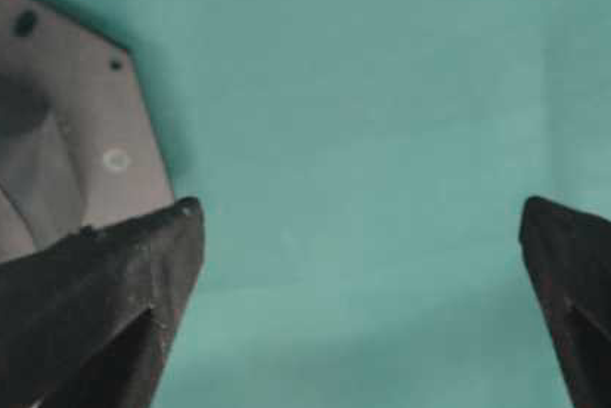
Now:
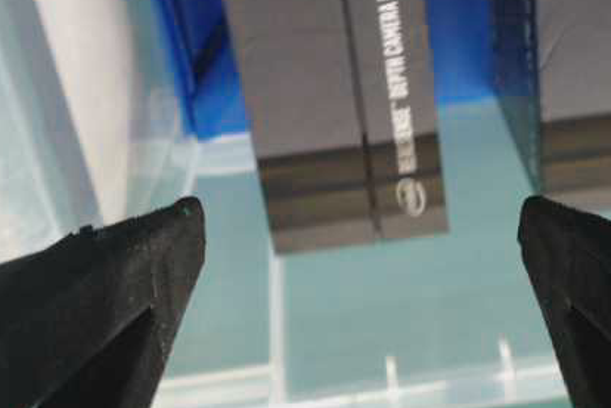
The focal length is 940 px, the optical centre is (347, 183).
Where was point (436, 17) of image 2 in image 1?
out of view
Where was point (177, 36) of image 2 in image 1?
out of view
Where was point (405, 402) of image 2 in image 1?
out of view
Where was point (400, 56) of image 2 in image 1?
out of view
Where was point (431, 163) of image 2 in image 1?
out of view
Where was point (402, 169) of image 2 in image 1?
out of view
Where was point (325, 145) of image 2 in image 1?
out of view
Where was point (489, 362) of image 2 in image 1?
out of view
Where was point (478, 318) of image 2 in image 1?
out of view
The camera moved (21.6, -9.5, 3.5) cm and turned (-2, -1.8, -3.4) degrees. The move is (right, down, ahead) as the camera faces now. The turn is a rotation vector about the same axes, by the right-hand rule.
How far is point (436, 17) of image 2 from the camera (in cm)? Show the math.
In image 1: out of view, so can't triangulate
Depth by eye: about 33.6 cm
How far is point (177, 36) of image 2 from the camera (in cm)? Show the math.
In image 1: out of view, so can't triangulate
Depth by eye: about 32.0 cm
